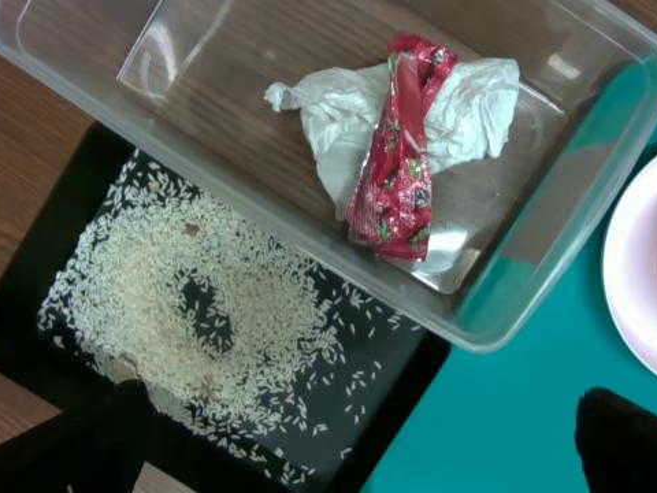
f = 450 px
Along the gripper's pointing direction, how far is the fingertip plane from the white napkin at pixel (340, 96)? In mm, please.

201

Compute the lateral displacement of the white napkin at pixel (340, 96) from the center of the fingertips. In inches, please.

0.6 to the left

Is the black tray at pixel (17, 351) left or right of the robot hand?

left

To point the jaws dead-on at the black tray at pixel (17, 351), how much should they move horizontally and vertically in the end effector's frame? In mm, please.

245 to the left, then 128 down

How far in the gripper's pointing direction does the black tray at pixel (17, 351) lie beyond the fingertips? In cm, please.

17.3

